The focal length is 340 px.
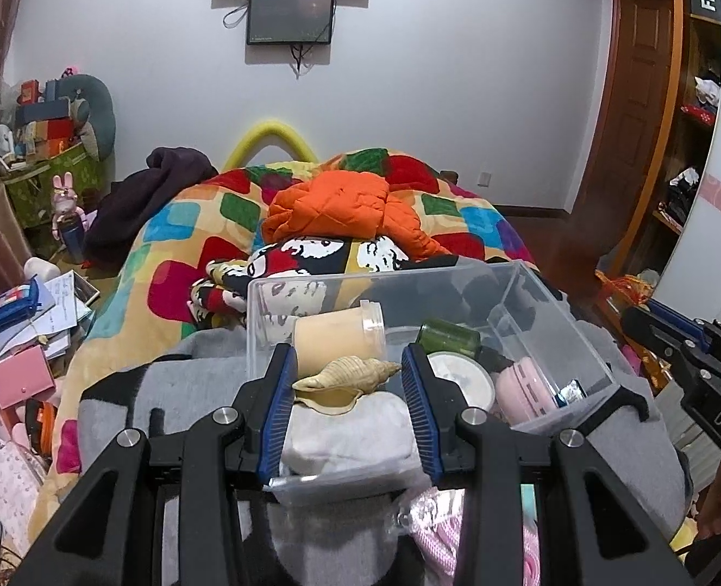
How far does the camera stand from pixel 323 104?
147.4 cm

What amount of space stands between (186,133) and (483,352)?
1.718 metres

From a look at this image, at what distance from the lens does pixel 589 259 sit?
1.803 meters

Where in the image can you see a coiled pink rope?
[438,544]

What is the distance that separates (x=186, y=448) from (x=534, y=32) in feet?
7.474

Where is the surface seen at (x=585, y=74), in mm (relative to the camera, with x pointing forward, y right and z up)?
(1514, 1567, 1445)

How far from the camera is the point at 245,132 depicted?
4.838 ft

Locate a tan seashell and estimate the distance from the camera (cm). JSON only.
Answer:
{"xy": [345, 377], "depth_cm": 14.9}

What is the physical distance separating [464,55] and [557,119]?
841 mm

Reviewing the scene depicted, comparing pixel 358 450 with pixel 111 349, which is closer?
pixel 358 450

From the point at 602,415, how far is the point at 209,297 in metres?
0.491

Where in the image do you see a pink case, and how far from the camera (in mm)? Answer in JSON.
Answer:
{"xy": [525, 388], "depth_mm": 209}

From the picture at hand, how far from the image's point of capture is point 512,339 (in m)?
0.316

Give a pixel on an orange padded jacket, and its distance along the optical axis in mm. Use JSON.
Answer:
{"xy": [345, 206], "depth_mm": 450}

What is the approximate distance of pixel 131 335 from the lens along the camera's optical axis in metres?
0.432

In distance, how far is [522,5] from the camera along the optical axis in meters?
1.204

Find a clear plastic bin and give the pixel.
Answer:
(576, 339)

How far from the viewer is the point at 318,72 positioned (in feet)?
4.452

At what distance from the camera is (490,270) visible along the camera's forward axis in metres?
0.298

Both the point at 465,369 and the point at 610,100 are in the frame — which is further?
the point at 610,100

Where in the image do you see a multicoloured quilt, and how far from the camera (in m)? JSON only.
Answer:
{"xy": [171, 244], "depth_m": 0.622}

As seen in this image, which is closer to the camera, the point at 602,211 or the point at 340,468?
the point at 340,468

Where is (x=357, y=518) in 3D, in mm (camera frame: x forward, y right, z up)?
(185, -1, -150)
